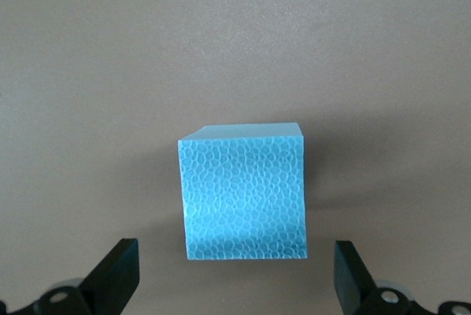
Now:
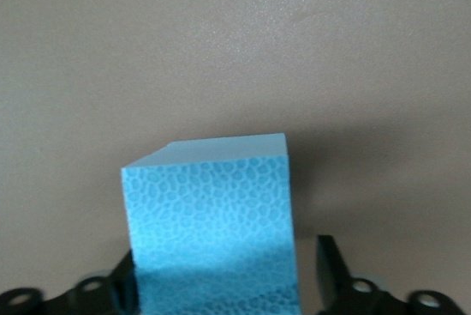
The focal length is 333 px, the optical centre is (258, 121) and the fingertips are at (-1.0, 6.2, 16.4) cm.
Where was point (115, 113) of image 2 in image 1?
[164, 102]
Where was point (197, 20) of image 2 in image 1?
[234, 27]
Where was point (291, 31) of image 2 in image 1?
[310, 38]
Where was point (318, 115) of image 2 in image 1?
[330, 106]
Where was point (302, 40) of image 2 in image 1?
[319, 45]
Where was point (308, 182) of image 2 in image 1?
[315, 174]
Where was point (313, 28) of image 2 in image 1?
[328, 36]
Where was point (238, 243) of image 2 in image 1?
[263, 200]
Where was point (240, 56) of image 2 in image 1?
[268, 57]
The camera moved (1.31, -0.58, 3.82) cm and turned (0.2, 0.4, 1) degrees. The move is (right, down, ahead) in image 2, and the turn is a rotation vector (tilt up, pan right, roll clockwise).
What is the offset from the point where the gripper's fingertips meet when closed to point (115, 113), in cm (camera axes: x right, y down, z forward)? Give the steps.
In image 1: (164, 102)
Lens distortion: small
Without the rotation = (164, 102) rotated by (-0.2, -0.4, -1) degrees = (161, 105)
Disparity in x = 161 − 115 = 46 px
Pixels from centre = 161 − 258 = -97 px
Depth = (focal length × move right − pixels from centre × move ahead) / disparity = (333 × 1.31 − (-97) × 3.82) / 46 = (436.23 − (-370.54)) / 46 = 806.77 / 46 = 17.5 cm
Right of the camera = (x − centre x) × depth / focal length = (115 − 258) × 17.5 / 333 = -7.5 cm
Down from the camera = (y − centre y) × depth / focal length = (113 − 121) × 17.5 / 333 = -0.4 cm
From the fingertips = (right, down, depth) − fingertips = (-7.5, -0.4, 17.5) − (-1.0, 6.2, 16.4) = (-6.5, -6.6, 1.1) cm
Between the fingers? no
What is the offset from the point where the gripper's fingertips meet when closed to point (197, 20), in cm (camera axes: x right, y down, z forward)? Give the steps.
In image 1: (234, 27)
Lens distortion: small
Without the rotation = (234, 27) rotated by (-0.2, -0.4, -1) degrees = (230, 29)
Disparity in x = 230 − 197 = 33 px
Pixels from centre = 230 − 258 = -28 px
Depth = (focal length × move right − pixels from centre × move ahead) / disparity = (333 × 1.31 − (-28) × 3.82) / 33 = (436.23 − (-106.96)) / 33 = 543.19 / 33 = 16.5 cm
Right of the camera = (x − centre x) × depth / focal length = (197 − 258) × 16.5 / 333 = -3.0 cm
Down from the camera = (y − centre y) × depth / focal length = (20 − 121) × 16.5 / 333 = -5.0 cm
From the fingertips = (right, down, depth) − fingertips = (-3.0, -5.0, 16.5) − (-1.0, 6.2, 16.4) = (-2.0, -11.2, 0.1) cm
Between the fingers? no
